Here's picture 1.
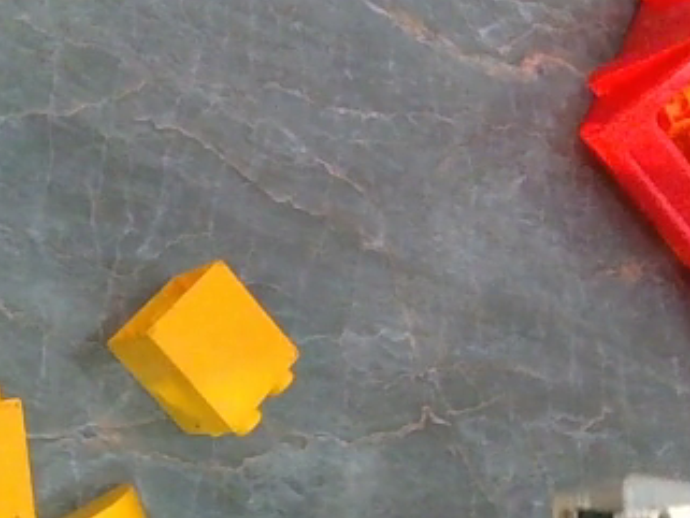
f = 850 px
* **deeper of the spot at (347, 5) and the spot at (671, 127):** The spot at (671, 127).
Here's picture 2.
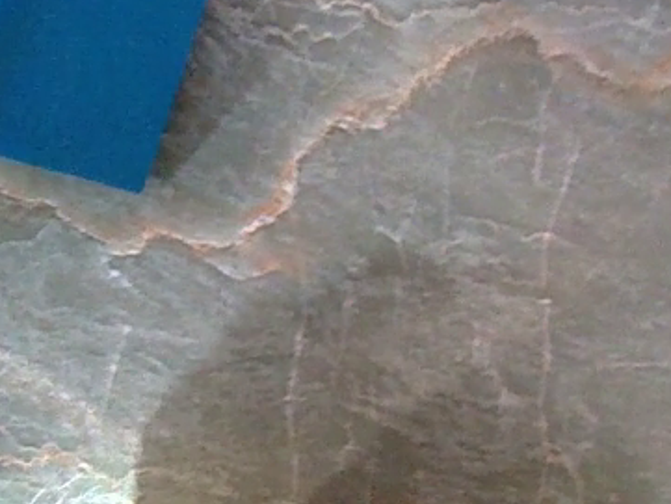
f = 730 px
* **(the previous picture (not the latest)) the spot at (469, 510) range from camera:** 33 cm.
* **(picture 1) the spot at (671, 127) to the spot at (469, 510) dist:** 22 cm.
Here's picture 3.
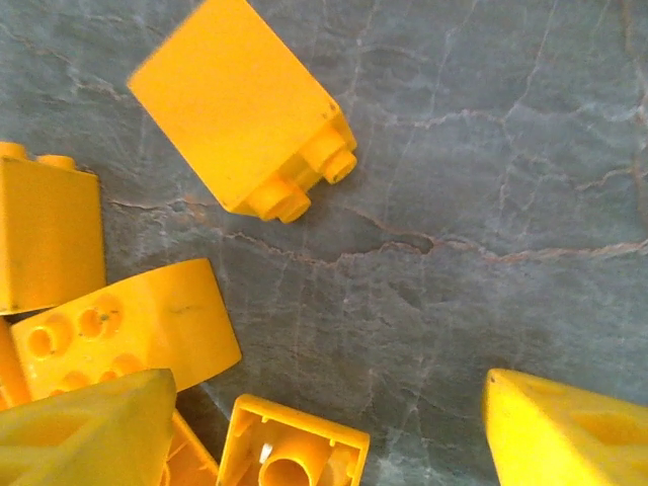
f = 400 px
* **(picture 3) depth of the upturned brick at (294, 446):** 10 cm.
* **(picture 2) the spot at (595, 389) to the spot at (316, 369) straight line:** 4 cm.
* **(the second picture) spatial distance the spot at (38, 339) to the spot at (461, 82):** 6 cm.
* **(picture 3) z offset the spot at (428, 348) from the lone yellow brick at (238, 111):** 2 cm.
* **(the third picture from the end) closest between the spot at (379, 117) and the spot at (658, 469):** The spot at (379, 117).
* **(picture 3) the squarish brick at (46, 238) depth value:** 10 cm.
